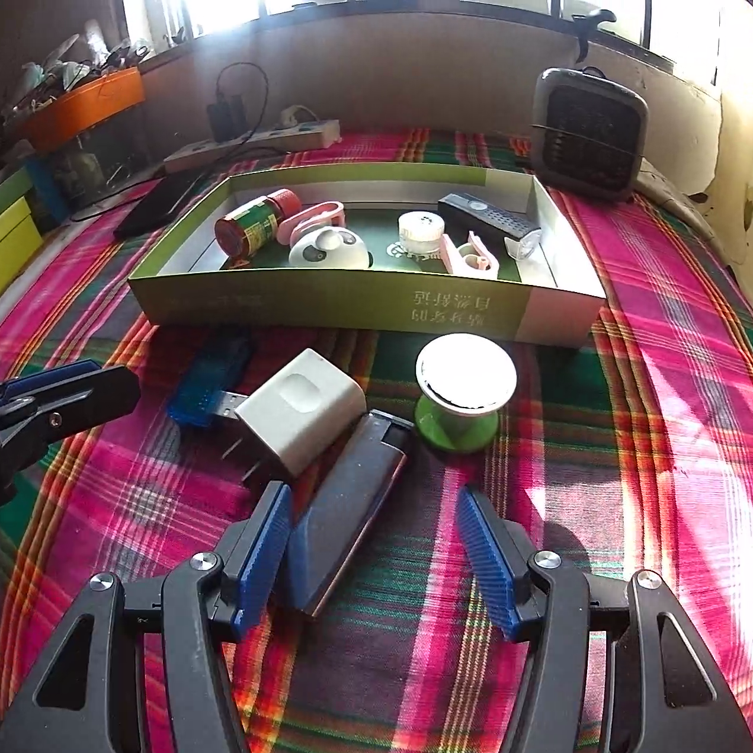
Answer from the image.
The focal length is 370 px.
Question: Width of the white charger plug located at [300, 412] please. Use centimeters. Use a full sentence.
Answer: The white charger plug located at [300, 412] is roughly 4 centimeters across.

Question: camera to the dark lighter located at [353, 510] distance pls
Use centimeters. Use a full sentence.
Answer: The z-distance from the camera to the dark lighter located at [353, 510] is 11 centimeters.

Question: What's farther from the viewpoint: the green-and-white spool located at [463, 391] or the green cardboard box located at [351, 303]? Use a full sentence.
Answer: Comparing how far the green-and-white spool located at [463, 391] and the green cardboard box located at [351, 303] are from the camera, the farther is the green cardboard box.

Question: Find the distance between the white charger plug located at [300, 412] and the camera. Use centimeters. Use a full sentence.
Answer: The z-distance from the camera to the white charger plug located at [300, 412] is 12 centimeters.

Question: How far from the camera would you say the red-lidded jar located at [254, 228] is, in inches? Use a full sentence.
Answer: The red-lidded jar located at [254, 228] appears at a camera distance of 8 inches.

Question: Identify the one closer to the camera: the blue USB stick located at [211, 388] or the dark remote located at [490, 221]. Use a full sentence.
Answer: Comparing the blue USB stick located at [211, 388] with the dark remote located at [490, 221], the nearer to the camera is the blue USB stick.

